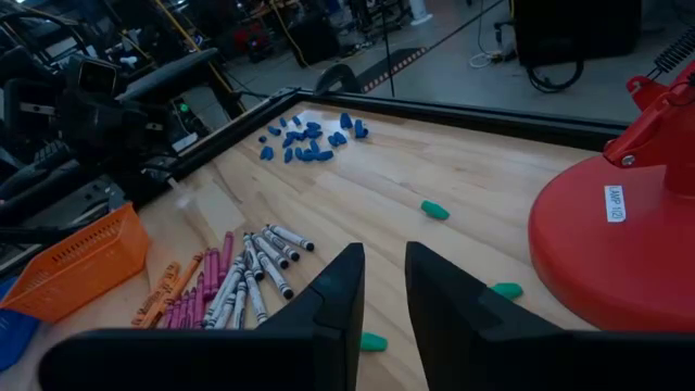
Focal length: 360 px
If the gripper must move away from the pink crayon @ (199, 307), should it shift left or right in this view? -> Right
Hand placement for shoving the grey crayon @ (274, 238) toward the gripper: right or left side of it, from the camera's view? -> Left
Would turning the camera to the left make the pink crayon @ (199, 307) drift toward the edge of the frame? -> No
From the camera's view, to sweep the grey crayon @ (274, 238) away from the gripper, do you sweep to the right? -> No
